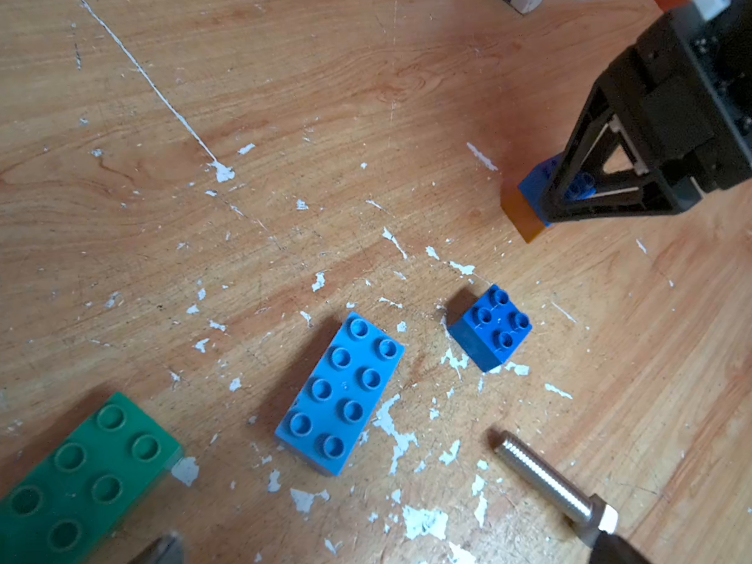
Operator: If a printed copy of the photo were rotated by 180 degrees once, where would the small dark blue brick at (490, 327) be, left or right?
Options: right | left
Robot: left
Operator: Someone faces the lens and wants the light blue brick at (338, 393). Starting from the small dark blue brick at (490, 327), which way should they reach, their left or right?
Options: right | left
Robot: right
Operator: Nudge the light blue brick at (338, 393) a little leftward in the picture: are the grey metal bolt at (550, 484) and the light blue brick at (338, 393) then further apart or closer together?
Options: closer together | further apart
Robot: further apart
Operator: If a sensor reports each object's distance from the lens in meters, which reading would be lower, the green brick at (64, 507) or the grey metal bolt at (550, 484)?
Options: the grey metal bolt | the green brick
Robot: the green brick
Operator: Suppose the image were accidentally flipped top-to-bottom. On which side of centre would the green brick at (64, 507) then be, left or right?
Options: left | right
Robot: left
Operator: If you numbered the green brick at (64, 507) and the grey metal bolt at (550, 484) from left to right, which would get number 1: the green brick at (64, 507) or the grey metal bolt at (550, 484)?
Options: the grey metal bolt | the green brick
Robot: the green brick
